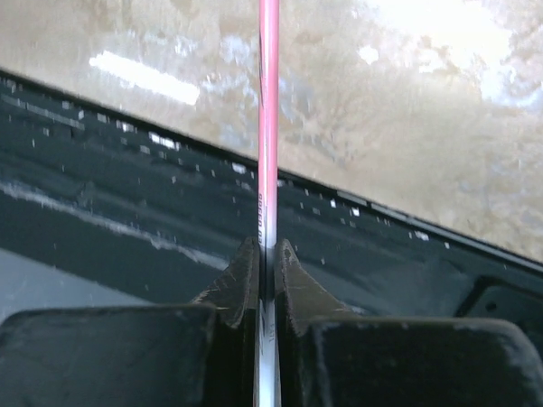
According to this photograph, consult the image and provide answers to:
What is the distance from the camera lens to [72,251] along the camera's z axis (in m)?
0.23

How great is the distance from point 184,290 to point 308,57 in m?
0.16

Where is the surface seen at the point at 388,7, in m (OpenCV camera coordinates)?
(0.055, -0.093, 0.168)

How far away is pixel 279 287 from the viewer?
0.09 metres

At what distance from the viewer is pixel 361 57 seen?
0.581 ft

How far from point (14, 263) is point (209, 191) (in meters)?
0.15

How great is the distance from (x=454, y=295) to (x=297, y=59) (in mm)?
169

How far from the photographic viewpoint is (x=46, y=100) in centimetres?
19.7

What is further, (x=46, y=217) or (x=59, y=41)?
(x=46, y=217)

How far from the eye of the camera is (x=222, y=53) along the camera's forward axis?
182 mm

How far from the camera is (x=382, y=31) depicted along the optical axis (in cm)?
17.2

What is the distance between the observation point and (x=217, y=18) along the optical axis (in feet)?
0.58

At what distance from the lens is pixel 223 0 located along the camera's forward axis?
173 millimetres

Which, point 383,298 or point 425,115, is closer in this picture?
point 425,115

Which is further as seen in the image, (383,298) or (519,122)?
(383,298)

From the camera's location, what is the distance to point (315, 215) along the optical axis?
20.8 cm

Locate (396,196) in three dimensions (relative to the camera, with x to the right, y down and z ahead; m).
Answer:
(0.071, -0.004, 0.203)

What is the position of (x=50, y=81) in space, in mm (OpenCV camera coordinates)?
(-123, -68, 195)

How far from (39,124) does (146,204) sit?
0.07m

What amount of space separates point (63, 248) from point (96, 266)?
0.076 feet

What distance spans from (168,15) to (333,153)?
0.364 feet
